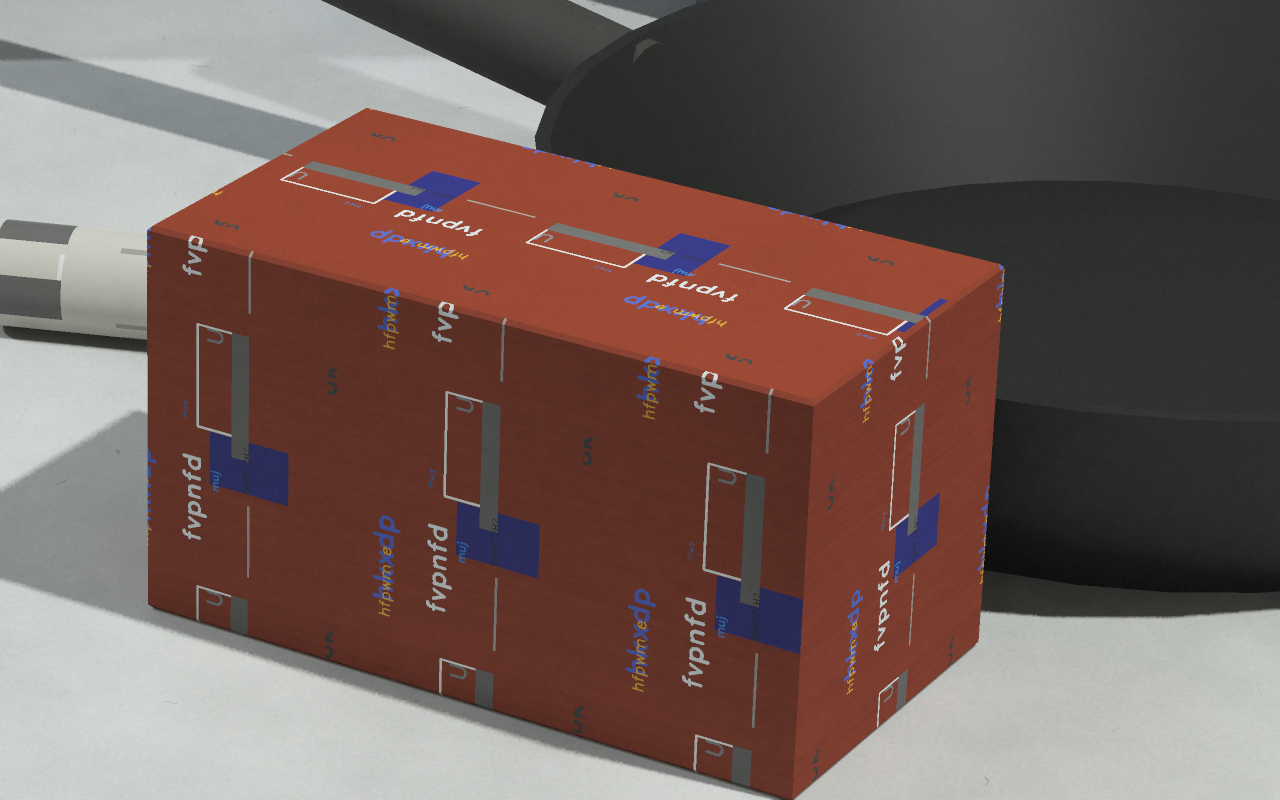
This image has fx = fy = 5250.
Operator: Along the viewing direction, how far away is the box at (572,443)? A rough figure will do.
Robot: 867 millimetres
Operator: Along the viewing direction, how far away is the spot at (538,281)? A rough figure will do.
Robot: 881 millimetres
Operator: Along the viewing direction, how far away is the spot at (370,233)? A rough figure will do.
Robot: 897 millimetres
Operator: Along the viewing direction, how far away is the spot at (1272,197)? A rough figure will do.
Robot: 1112 millimetres
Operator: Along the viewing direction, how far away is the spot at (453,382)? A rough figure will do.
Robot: 875 millimetres
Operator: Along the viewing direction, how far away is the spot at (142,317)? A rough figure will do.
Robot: 1023 millimetres
